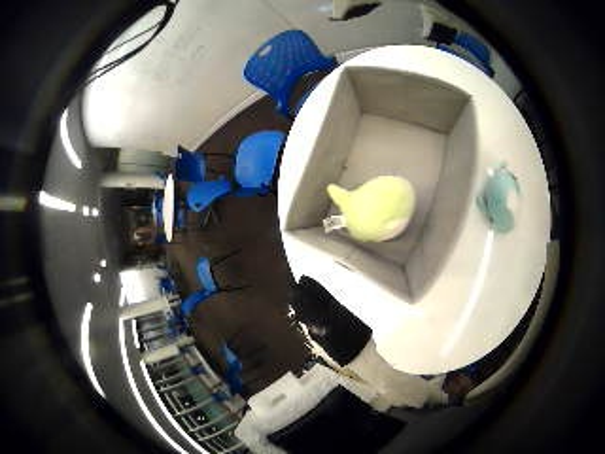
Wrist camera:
Query: Which is more close to camera, pixel (208,233) or pixel (193,279)?
Result: pixel (208,233)
Query: I'd like to know which is nearer the camera: pixel (205,216) or pixel (242,137).
Result: pixel (242,137)
Query: Which one is less deep in the scene, pixel (248,301) or pixel (363,273)?
Result: pixel (363,273)
Query: depth of pixel (256,341)
Answer in m.
Result: 1.84
Query: Pixel (256,341) to pixel (208,233), how far? Answer in m.
Result: 2.05
